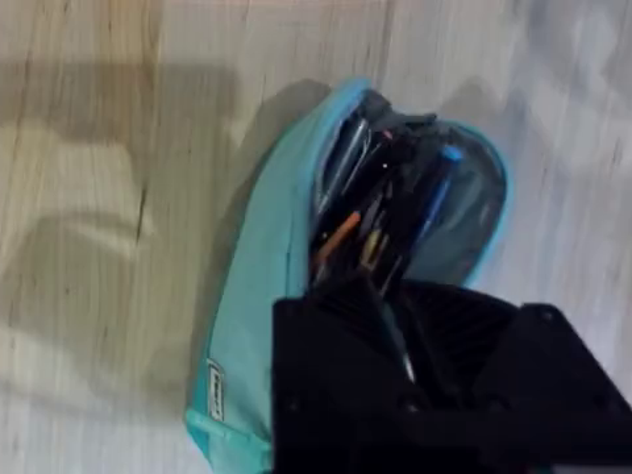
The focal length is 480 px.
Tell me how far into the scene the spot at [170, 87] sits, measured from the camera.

About 0.260 meters

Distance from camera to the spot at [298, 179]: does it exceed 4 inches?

Yes

